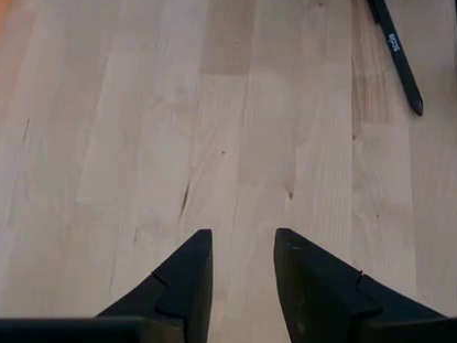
Would a small leftward shift of the gripper, as seen by the wrist camera, take it toward or away from the black pen at column 378, row 18? Format: JSON
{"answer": "away from"}

Is it false that the black pen at column 378, row 18 sits right of the photo's centre? Format: JSON
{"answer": "no"}

